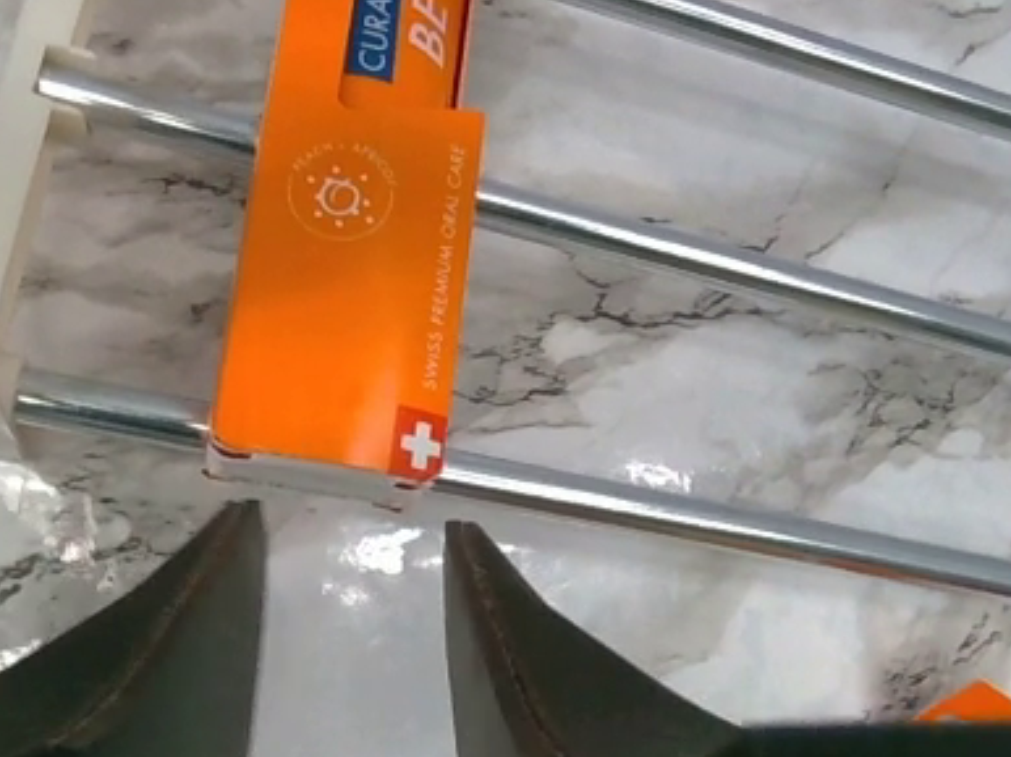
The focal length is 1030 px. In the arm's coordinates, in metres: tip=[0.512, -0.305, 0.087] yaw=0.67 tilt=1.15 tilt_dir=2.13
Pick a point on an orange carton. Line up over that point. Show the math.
Orange carton: pixel (336, 391)
Spot straight below the gripper: (285, 588)
Error right in the image ~ -0.003 m
Error up in the image ~ 0.022 m
Image right, in the arm's axes = (cos(yaw), sin(yaw)) = (cos(0.67), sin(0.67)) = (0.784, 0.621)
Image up, in the arm's axes = (-sin(yaw), cos(yaw)) = (-0.621, 0.784)
Move = error right * image right + error up * image up = -0.003 * (0.784, 0.621) + 0.022 * (-0.621, 0.784) = (-0.016, 0.015) m
Target = tip + move = (0.512, -0.305) + (-0.016, 0.015) = (0.496, -0.290) m
Length of the move = sqrt((-0.016)**2 + 0.015**2) = 0.022 m
Already lined up (within 0.02 m)? 0.022 >= 0.02, so no
